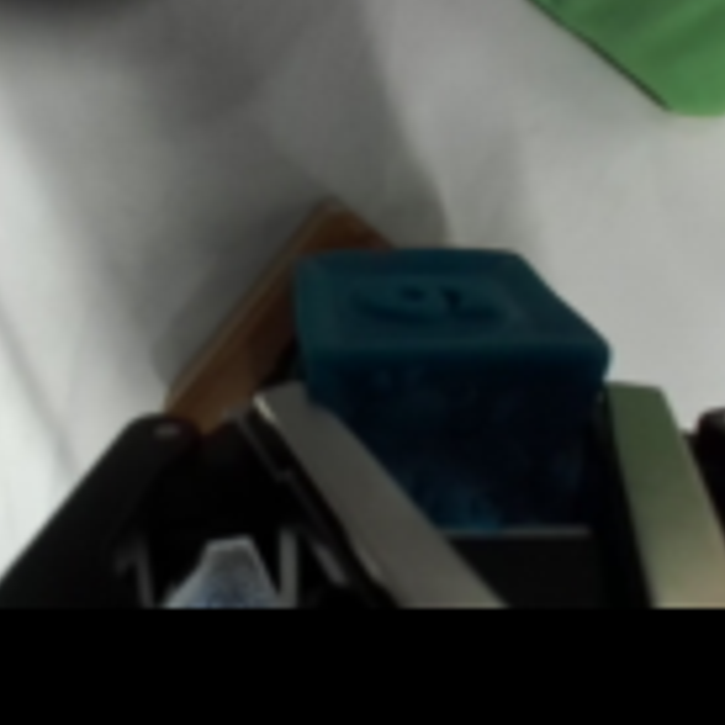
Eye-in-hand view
Distance from camera to point column 478, row 171: does it exceed 430 millimeters? No.
Distance from camera to point column 76, row 214: does it exceed 300 millimeters? No.
Distance from camera to point column 426, row 55: does it exceed 400 millimeters? No.
Distance from camera to point column 616, row 214: does it exceed 410 millimeters? No.
Distance from camera to point column 431, row 441: does it exceed 250 millimeters? No.
Distance from camera to point column 13, row 224: does it exceed 360 millimeters? No.
